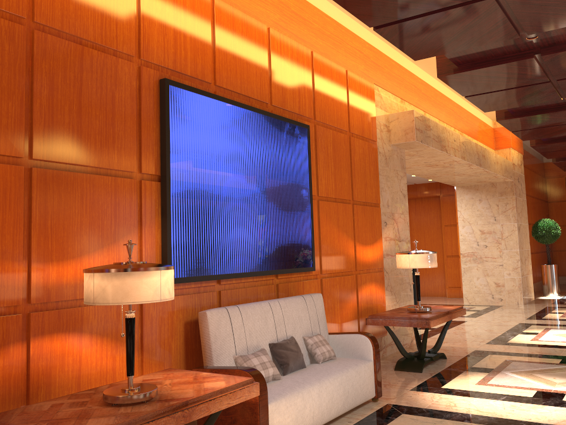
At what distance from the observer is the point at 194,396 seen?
9.47 feet

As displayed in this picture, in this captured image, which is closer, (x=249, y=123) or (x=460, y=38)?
(x=249, y=123)

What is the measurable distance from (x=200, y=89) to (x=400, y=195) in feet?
13.9

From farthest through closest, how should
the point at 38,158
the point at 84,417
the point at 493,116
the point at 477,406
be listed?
the point at 493,116, the point at 477,406, the point at 38,158, the point at 84,417

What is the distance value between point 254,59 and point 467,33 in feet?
6.56

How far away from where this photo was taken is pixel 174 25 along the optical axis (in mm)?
4145

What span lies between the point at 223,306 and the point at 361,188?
2831 mm

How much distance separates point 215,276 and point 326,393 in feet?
3.90

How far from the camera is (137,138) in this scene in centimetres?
381

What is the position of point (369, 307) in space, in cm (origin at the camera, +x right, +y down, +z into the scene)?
(101, 110, 659)

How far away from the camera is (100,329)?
11.3 ft

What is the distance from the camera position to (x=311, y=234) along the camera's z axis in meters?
5.50

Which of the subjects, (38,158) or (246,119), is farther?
(246,119)

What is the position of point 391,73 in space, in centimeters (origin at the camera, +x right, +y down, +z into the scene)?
(153, -195, 780)

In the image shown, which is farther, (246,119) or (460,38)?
(460,38)

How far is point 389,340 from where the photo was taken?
23.3ft

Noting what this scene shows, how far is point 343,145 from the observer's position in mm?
6342

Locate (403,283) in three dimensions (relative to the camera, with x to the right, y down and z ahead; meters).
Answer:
(1.65, 0.96, 7.65)

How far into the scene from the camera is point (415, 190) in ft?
49.7

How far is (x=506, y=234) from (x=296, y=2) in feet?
28.9

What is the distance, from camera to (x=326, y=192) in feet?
19.5

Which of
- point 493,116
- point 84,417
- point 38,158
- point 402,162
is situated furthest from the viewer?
point 493,116

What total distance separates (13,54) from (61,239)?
1.06m
